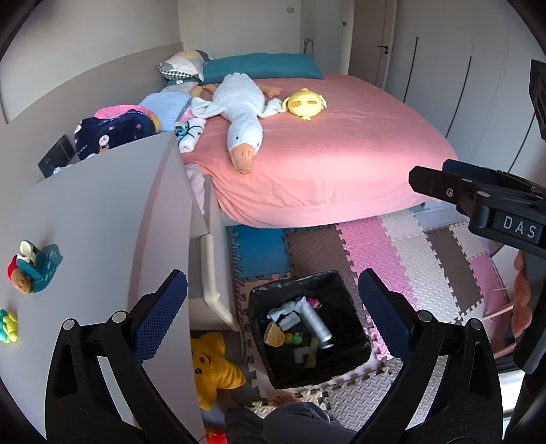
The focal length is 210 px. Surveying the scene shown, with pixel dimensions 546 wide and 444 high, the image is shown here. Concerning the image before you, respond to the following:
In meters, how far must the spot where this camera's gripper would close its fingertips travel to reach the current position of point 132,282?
0.138

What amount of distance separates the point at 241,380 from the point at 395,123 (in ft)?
4.819

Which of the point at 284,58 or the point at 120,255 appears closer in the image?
the point at 120,255

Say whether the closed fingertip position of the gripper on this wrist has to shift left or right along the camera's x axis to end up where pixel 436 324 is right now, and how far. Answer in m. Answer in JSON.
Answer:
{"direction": "right", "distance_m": 0.063}

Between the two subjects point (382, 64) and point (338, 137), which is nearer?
point (338, 137)

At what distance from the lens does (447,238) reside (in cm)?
102.6

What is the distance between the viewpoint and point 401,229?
1.081 m

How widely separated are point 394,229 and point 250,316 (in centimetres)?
94.0

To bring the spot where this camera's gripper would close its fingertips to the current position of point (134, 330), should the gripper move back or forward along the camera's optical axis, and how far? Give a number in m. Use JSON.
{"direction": "back", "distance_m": 0.073}

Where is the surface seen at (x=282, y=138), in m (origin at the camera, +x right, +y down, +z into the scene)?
(0.031, -0.327, 0.818)

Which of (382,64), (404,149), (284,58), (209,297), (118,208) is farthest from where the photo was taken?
(382,64)

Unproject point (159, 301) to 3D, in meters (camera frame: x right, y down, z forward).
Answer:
(-0.050, 0.036, 0.077)

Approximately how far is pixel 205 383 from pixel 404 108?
1.948 meters

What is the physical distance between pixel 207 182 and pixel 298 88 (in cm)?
105.7

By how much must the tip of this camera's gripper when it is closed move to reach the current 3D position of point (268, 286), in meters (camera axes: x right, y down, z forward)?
(-0.020, 0.193, 0.555)

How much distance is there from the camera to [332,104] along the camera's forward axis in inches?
43.36

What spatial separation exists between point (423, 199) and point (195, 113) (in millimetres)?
1387

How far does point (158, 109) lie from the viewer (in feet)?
2.402

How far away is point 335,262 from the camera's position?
0.967 meters

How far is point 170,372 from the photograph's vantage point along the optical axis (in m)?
0.175

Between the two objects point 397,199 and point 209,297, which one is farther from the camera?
point 397,199

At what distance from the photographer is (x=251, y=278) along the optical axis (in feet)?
3.078

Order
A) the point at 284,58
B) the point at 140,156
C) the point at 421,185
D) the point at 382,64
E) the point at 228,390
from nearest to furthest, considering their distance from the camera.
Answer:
the point at 421,185 → the point at 140,156 → the point at 228,390 → the point at 284,58 → the point at 382,64

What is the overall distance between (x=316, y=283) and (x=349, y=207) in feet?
1.463

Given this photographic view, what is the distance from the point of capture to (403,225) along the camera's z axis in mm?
1103

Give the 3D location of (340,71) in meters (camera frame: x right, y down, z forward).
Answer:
(1.281, -2.830, 3.198)

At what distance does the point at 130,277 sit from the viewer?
0.159 m
